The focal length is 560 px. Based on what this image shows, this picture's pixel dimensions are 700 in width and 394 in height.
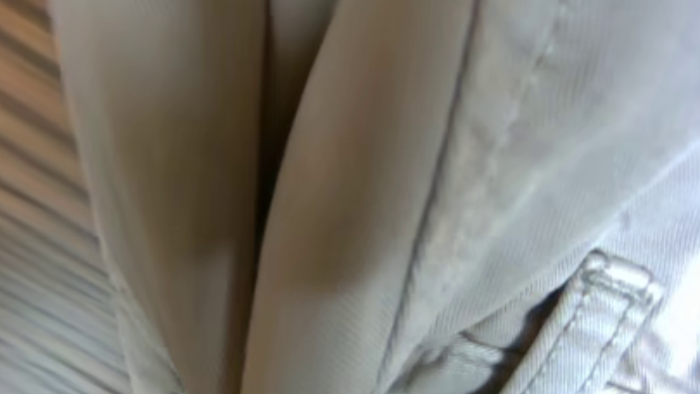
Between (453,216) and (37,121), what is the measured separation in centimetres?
7.5

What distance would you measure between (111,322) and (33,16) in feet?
0.183

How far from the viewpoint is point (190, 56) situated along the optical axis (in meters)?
0.090

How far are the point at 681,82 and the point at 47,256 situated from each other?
0.395 ft

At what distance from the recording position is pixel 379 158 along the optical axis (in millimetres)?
96

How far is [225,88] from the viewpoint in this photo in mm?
92

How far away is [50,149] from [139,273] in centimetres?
2.7

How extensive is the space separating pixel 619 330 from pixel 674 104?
0.146 feet

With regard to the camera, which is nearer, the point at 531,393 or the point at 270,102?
the point at 270,102

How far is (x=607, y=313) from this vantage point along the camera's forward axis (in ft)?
0.379

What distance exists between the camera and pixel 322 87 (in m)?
0.094

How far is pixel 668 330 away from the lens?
0.391ft

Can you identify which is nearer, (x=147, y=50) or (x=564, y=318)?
(x=147, y=50)

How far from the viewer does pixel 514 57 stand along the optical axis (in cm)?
10.3

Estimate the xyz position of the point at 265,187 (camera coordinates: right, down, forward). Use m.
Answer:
(-0.015, -0.002, 0.096)

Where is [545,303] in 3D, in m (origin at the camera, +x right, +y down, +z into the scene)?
(0.038, 0.021, 0.114)

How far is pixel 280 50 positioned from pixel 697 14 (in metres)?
0.075

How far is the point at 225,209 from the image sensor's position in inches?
3.74

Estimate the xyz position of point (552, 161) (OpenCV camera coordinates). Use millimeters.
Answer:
(37, -6, 108)

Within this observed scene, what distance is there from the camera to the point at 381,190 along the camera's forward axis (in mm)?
96
